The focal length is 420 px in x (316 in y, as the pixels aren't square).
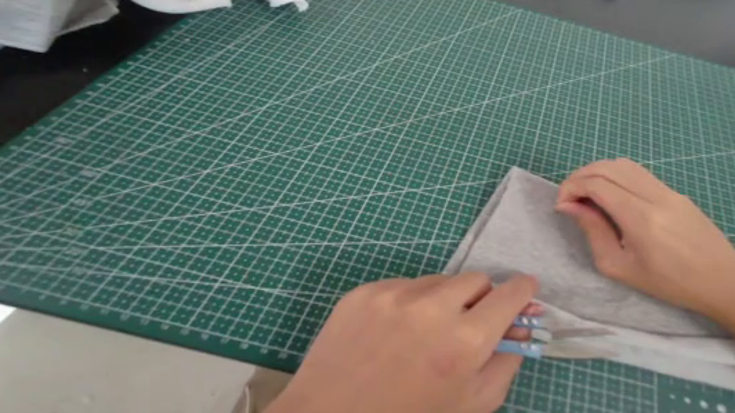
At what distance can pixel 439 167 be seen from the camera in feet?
0.988

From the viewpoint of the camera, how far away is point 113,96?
313mm

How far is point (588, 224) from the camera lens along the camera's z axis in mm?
260

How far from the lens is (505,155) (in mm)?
309

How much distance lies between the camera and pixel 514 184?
281mm

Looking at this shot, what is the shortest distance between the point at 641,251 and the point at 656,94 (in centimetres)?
24.8

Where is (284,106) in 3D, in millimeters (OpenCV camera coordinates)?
(-60, -98, 317)

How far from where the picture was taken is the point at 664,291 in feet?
0.762

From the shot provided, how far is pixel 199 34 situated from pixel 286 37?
6.6 centimetres

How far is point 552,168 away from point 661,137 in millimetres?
126

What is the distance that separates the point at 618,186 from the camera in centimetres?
23.4

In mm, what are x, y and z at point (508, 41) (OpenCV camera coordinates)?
(135, -210, 365)

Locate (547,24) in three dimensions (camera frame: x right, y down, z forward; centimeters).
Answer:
(18.7, -25.1, 38.2)

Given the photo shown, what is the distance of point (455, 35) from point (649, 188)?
25.7cm

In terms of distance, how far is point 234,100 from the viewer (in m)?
0.318

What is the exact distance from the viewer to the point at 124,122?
0.305m

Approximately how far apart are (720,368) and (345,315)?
0.214 m
